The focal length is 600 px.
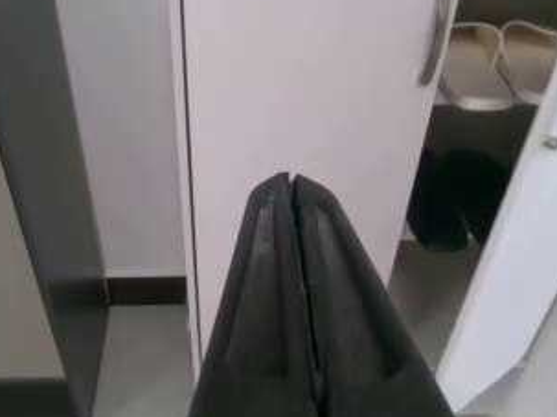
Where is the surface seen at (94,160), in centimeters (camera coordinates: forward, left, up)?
(85.6, 26.1, 6.7)

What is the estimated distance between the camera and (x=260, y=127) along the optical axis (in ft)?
1.790

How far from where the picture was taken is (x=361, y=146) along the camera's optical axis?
57.3 cm

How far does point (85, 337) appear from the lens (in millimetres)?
842

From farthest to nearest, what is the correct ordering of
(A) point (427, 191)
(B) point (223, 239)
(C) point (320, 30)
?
(A) point (427, 191), (B) point (223, 239), (C) point (320, 30)

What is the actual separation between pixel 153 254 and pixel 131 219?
0.081 m

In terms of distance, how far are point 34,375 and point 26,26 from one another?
43.7 cm

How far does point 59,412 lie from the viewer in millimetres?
842

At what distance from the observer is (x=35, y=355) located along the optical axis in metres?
0.738

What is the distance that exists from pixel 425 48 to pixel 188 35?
19.4 cm

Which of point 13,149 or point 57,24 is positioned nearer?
point 13,149

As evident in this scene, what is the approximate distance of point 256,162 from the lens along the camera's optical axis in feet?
1.871

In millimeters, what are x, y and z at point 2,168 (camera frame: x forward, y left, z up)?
(551, 255, 37)

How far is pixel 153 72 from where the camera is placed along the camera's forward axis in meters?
0.775

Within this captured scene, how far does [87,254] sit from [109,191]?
0.099 meters

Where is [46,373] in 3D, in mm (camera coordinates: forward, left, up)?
(767, 299, -214)

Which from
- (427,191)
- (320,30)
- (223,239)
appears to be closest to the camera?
(320,30)

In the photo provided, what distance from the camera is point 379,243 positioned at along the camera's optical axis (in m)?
0.660

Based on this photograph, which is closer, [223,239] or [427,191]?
[223,239]

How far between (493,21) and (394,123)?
30.7 centimetres

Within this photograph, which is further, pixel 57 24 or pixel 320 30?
pixel 57 24

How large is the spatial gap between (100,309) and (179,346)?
0.139 meters

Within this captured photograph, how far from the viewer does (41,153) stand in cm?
64.3
